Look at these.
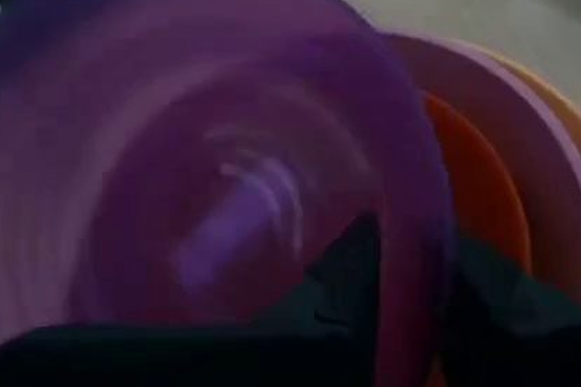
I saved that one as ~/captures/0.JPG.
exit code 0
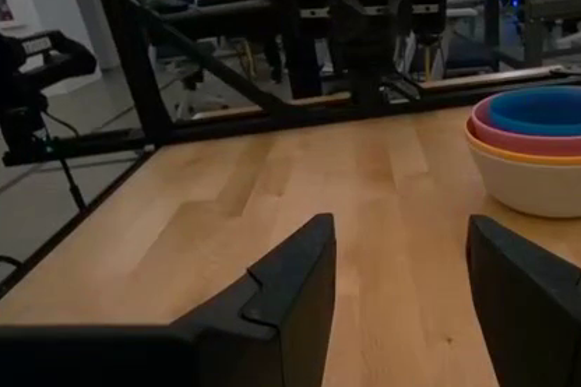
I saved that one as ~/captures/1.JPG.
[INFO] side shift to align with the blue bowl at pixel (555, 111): 21.3 cm to the right
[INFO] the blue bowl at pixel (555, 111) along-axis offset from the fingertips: 38.4 cm
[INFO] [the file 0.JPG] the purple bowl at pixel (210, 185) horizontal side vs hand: left
